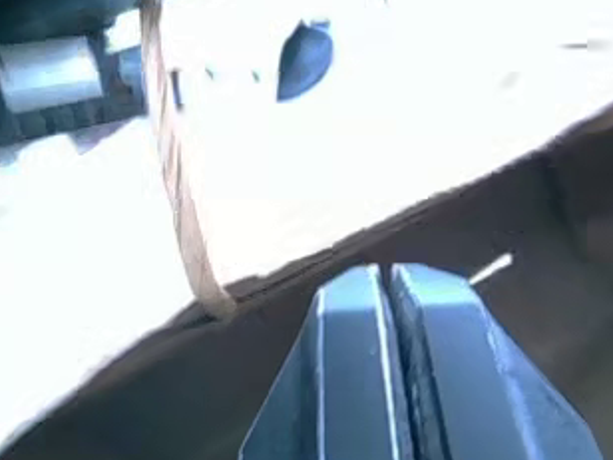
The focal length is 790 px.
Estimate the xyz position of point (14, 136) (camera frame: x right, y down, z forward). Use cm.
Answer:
(-5.3, -1.7, 14.4)

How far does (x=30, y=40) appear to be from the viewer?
127 millimetres

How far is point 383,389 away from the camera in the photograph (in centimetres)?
7.0

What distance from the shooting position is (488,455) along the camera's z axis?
2.45 inches

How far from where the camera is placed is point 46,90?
140mm

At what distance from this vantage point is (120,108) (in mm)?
148

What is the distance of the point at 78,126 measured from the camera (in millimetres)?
148

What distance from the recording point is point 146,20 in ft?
0.43

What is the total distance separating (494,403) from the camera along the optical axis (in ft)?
0.22

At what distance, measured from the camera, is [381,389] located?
0.07 m
